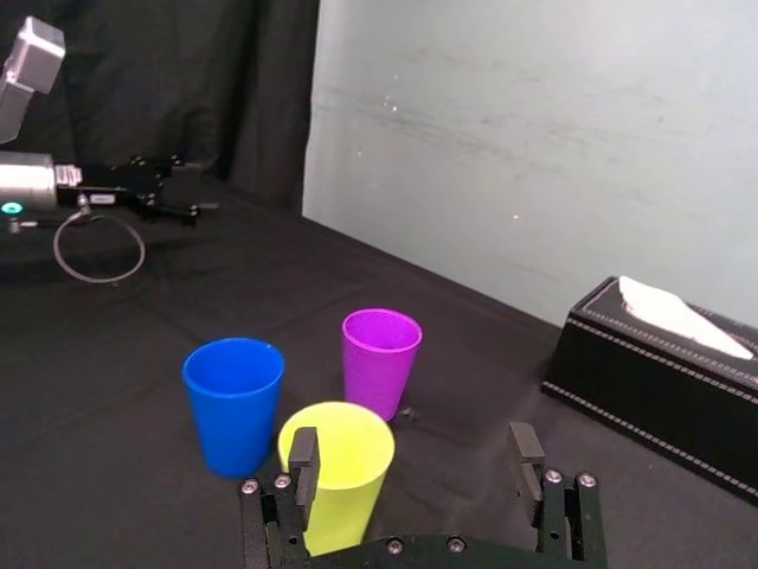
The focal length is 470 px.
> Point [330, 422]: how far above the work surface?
71 millimeters
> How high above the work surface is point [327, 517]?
58 millimeters
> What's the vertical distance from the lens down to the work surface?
278 millimeters
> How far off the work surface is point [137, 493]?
0 millimeters
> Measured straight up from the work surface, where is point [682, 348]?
96 millimeters
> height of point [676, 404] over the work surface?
54 millimeters
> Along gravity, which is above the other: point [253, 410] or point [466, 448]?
Point [253, 410]
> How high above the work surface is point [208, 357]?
74 millimeters
